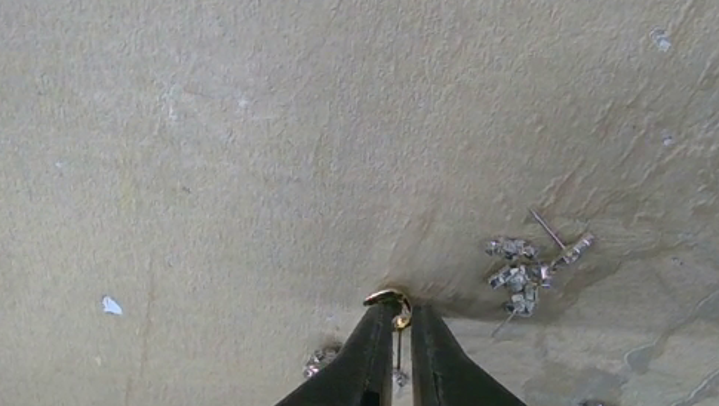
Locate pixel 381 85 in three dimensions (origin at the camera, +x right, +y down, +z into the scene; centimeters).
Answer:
(0.5, -2.3, 13.1)

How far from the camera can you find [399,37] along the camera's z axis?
0.414 feet

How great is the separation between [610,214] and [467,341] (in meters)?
0.05

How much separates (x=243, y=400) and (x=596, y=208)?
0.11 m

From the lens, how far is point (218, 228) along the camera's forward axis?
15.4 centimetres

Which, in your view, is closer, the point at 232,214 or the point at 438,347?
the point at 438,347

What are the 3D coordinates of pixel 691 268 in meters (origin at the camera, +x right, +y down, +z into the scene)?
(0.074, 0.014, 0.136)

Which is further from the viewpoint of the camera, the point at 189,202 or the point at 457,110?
the point at 189,202

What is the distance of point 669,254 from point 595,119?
0.119ft

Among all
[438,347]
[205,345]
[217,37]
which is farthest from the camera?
[205,345]

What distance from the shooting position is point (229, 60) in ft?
0.44

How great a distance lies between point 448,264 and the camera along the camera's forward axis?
0.483 ft

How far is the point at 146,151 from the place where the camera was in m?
0.15

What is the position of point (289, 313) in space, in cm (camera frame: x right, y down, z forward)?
(-1.7, 2.8, 16.2)

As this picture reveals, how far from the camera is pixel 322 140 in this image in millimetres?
139

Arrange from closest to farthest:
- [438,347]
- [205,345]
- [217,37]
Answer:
[438,347], [217,37], [205,345]

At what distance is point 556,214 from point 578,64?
0.03m

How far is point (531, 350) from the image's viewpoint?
15.4 centimetres

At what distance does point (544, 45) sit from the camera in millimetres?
121

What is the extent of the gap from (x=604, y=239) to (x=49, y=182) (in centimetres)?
12.8

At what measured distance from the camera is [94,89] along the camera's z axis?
0.471 ft

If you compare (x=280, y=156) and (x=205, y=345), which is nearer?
(x=280, y=156)

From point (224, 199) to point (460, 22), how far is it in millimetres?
66
